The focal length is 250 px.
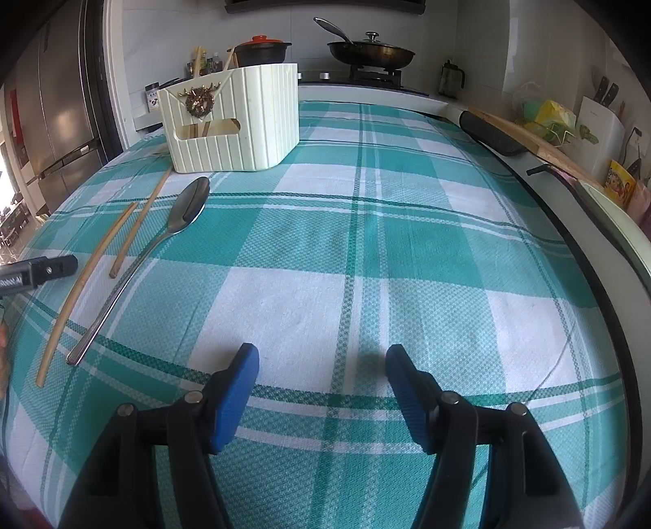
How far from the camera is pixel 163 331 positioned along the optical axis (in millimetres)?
129

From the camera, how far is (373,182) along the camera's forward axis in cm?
24.4

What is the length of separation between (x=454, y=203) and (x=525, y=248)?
89 mm

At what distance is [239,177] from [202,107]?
98 mm

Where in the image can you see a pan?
(370, 53)

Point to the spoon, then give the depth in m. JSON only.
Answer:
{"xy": [163, 236], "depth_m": 0.187}

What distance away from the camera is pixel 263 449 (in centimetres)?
9.2

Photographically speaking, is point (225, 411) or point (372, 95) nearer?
point (225, 411)

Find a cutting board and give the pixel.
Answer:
(529, 138)

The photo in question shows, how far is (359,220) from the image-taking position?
0.650 feet

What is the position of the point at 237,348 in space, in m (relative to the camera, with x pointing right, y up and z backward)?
(-0.045, -0.036, -0.125)

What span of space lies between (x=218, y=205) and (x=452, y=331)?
22.0 centimetres

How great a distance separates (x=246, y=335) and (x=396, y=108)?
2.337 feet

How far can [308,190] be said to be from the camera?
0.757 ft

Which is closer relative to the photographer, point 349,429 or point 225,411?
point 225,411

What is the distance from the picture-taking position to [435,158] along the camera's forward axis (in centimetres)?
30.8

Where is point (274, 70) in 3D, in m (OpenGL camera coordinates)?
(-0.049, 0.218, -0.187)

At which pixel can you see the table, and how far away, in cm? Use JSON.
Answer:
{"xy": [407, 244], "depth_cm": 18.0}

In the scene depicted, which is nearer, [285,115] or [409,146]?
[285,115]

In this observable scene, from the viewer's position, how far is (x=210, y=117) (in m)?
0.213

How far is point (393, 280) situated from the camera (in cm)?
15.7

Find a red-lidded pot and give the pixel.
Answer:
(264, 51)
